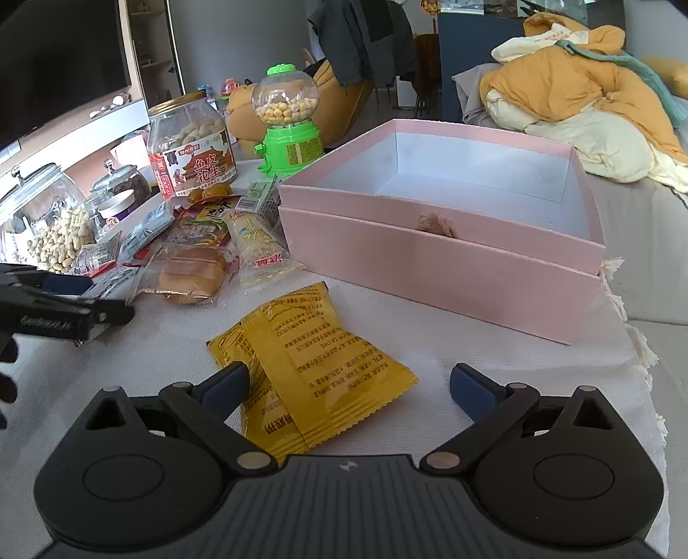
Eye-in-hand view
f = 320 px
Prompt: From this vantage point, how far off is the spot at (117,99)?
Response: Depth: 147.3 cm.

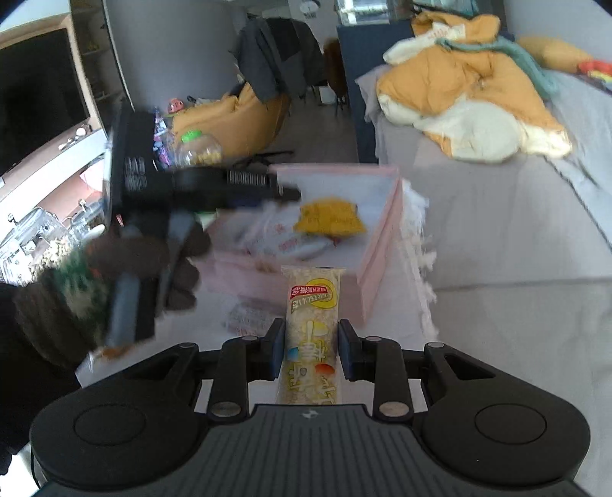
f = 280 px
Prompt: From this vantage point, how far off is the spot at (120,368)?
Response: Depth: 26.0 cm.

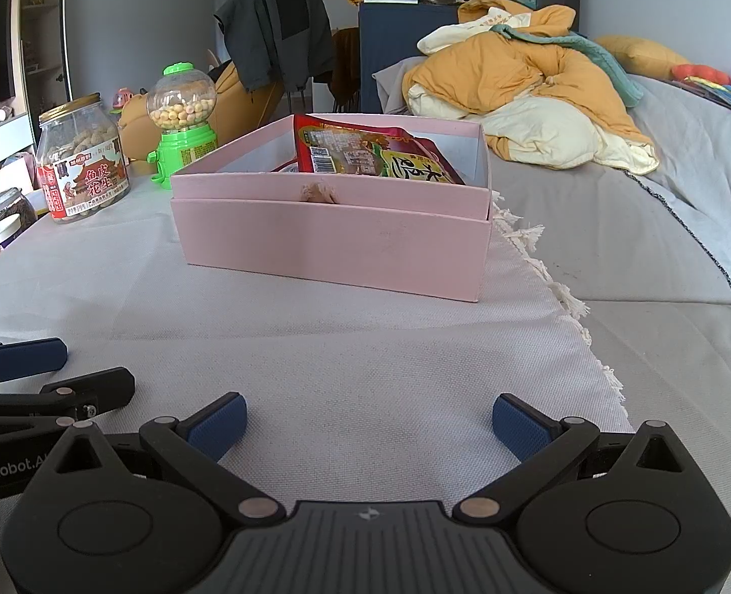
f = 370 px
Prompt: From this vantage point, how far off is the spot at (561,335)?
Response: Depth: 18.5 cm.

